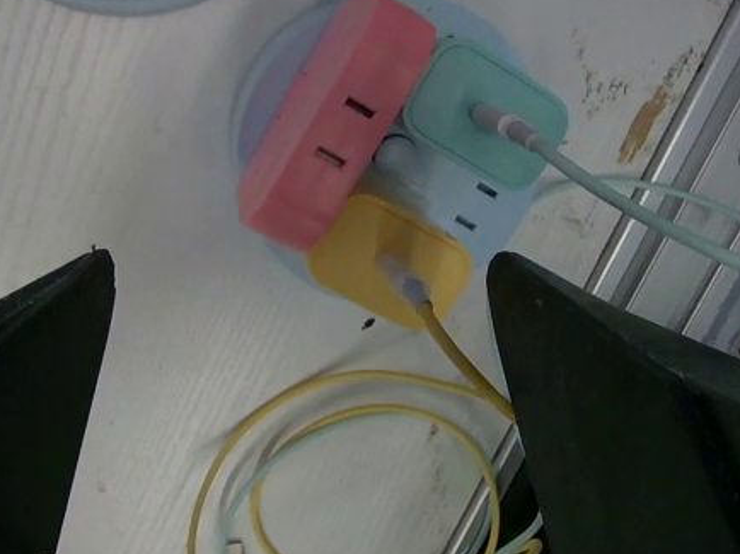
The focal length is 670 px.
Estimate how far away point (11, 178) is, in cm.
22.3
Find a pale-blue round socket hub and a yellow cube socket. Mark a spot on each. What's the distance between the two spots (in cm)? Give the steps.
Pale-blue round socket hub: pixel (461, 200), depth ≈ 22.7 cm
Yellow cube socket: pixel (370, 229), depth ≈ 17.7 cm
Offset in the image plane ≈ 3.6 cm
Depth offset = 22.7 - 17.7 = 5.0 cm
Distance = sqrt(offset in the image plane^2 + depth offset^2) = sqrt(3.6^2 + 5.0^2) = 6.2 cm
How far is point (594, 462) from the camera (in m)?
0.095
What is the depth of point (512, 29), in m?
0.235
